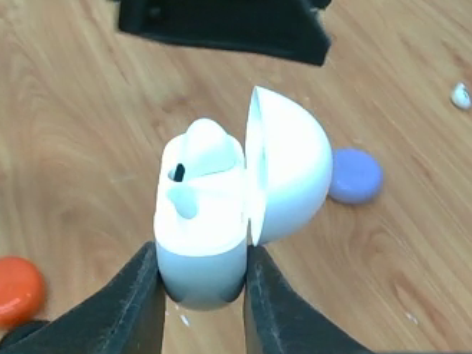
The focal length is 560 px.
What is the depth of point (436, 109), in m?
0.511
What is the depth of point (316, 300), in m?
0.381
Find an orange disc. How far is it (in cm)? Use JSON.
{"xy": [5, 290], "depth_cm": 35.3}
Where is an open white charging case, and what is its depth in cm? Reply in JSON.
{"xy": [205, 221], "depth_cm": 12.1}
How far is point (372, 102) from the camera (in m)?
0.513
